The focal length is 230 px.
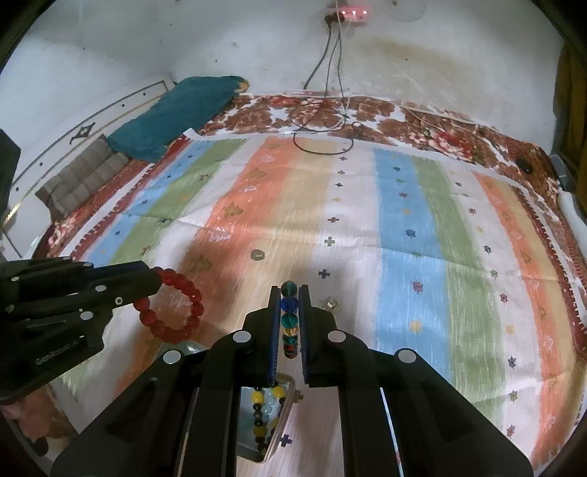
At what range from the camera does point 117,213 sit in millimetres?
451

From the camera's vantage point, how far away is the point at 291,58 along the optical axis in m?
0.73

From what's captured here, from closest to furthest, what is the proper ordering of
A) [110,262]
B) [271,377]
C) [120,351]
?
1. [271,377]
2. [120,351]
3. [110,262]

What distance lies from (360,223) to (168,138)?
703 millimetres

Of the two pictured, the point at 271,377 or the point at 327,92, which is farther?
the point at 327,92

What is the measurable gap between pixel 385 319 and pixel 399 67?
3.032ft

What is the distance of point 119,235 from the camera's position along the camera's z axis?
0.40m

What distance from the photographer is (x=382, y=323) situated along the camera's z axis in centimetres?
25.8

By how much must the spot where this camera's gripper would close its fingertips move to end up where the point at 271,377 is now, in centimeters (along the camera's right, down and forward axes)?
(-0.8, 1.0, -6.4)

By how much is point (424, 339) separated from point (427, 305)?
53mm

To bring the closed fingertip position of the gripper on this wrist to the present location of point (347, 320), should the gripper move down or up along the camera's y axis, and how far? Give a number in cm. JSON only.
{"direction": "down", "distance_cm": 6.4}

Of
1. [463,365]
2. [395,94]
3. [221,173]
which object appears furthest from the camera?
[395,94]

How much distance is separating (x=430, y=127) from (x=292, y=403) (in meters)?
0.90

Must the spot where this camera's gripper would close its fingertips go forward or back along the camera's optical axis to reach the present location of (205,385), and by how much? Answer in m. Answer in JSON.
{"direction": "back", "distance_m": 0.076}

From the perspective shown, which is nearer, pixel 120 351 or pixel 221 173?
pixel 120 351

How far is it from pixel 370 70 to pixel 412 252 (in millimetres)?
801

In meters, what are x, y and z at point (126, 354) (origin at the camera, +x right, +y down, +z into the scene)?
(-0.231, 0.159, 0.220)

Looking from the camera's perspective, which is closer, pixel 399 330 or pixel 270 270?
pixel 399 330

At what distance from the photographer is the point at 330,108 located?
75.1 cm

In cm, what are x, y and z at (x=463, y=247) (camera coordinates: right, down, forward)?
(31.2, 1.4, 32.8)

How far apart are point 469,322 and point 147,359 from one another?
44.9 cm

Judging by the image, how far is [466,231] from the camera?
356 millimetres

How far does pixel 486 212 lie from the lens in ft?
1.29

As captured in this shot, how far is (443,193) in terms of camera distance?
0.44m

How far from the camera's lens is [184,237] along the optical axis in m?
0.37

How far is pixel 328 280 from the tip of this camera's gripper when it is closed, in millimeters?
188

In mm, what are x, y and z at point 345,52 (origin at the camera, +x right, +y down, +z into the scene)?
(211, -754, 655)
